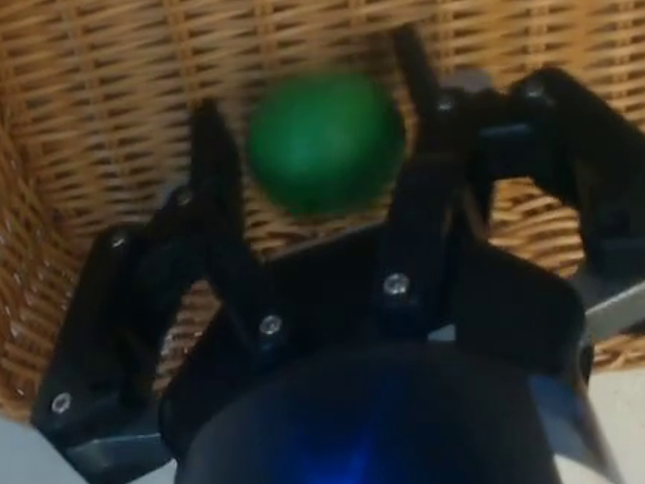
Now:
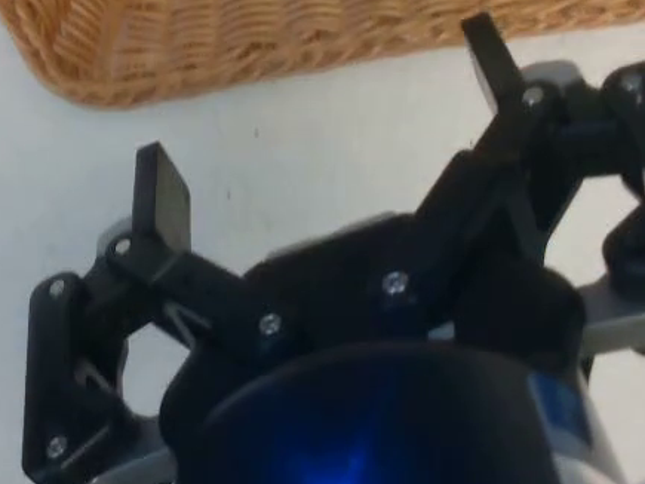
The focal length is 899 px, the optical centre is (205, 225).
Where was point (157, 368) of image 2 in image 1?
out of view
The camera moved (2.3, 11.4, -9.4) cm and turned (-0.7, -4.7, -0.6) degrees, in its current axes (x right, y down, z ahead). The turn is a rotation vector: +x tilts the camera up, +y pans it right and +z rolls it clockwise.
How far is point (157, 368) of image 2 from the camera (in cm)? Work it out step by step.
Match in image 1: out of view, so can't triangulate
Depth by eye ≈ 55.9 cm
